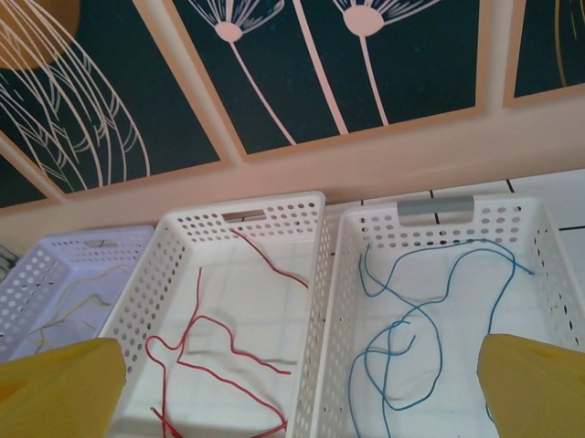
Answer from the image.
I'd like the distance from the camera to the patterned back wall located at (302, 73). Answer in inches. 17.0 inches
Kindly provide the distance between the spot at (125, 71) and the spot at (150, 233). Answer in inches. 8.7 inches
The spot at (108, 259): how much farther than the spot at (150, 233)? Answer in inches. 3.3 inches
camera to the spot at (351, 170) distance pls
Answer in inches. 20.8 inches
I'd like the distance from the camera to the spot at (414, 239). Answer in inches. 17.0 inches
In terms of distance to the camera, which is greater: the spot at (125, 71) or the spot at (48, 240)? the spot at (48, 240)
